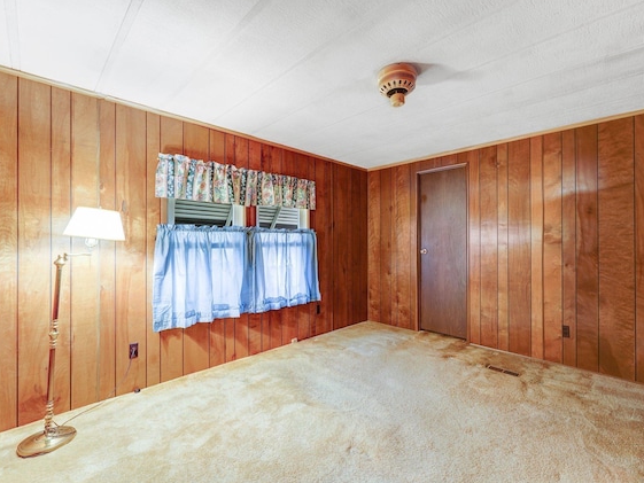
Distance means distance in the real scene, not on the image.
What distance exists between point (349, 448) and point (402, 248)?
276 centimetres

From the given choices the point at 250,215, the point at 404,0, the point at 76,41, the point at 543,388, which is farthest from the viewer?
the point at 250,215

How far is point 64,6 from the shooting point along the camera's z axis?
1.39 m

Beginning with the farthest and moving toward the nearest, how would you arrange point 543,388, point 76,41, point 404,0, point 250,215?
point 250,215, point 543,388, point 76,41, point 404,0

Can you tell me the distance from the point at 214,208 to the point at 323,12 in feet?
6.58

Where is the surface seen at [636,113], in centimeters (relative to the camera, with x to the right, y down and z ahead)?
(266, -109, 232)

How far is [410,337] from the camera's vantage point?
3.58 metres

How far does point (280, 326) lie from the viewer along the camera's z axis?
3339mm

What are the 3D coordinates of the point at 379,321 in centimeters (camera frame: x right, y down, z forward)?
(87, 120, 427)

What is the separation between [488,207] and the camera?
3.20 metres

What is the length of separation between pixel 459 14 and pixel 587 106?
175cm

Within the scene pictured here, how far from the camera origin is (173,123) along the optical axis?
259cm

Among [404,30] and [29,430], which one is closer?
[404,30]

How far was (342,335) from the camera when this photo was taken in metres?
3.71

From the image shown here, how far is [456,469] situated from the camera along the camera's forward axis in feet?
4.89

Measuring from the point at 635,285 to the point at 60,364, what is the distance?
4.53 metres

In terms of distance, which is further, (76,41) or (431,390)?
(431,390)

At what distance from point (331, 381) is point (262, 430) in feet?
2.61

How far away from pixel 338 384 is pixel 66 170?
2.63 meters

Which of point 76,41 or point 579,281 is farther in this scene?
point 579,281

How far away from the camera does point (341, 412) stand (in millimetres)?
2034

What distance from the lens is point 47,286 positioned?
207cm

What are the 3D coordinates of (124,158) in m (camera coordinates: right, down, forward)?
(-1.56, -0.66, 2.36)
